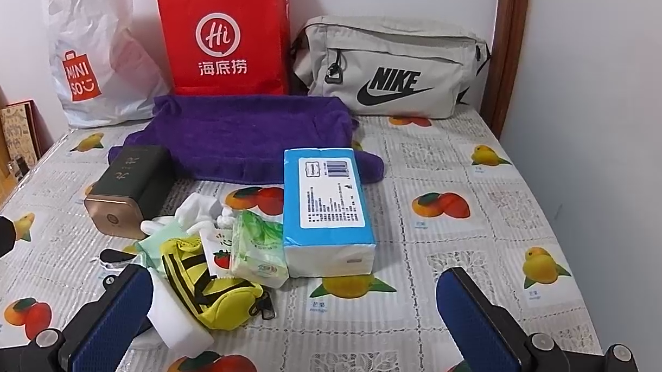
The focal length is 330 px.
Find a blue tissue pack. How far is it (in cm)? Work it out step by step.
Location: (329, 237)
Edge pixels: (284, 213), (367, 211)
Apparent span = √((367 - 284)² + (213 - 211)²) = 83 px
Actual span ≈ 8.5 cm
Depth = focal length · actual span / apparent span = 330 · 8.5 / 83 = 33.8 cm
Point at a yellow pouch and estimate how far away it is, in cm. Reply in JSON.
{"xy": [220, 303], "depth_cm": 27.1}
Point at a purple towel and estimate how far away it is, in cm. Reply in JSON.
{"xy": [229, 139], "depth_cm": 55.1}
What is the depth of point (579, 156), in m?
0.431
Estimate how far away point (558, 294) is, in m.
0.277
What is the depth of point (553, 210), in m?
0.511
